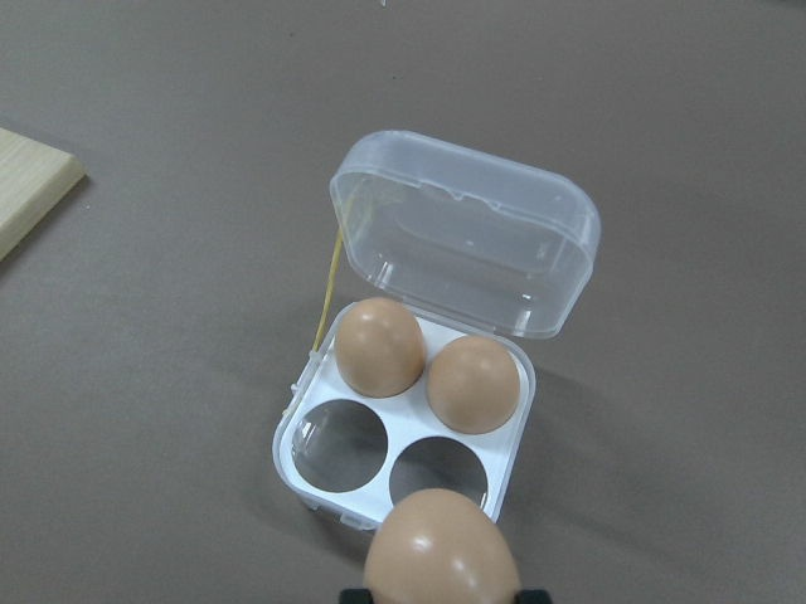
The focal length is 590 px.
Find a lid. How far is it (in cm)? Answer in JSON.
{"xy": [482, 239], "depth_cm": 27.2}
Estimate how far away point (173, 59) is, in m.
0.445
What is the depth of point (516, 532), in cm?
27.2
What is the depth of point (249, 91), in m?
0.428
